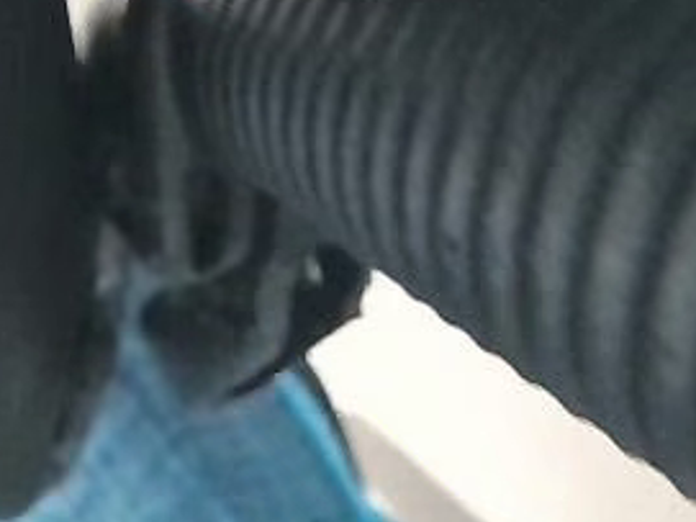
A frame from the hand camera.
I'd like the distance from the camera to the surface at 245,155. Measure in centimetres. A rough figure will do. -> 7 cm
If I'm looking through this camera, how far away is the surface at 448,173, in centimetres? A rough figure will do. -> 5 cm
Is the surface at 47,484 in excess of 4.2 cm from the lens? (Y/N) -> Y
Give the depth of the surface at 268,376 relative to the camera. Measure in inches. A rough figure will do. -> 4 in
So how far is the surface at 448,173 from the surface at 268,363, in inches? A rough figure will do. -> 2 in
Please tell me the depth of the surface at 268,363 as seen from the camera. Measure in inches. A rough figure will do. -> 4 in
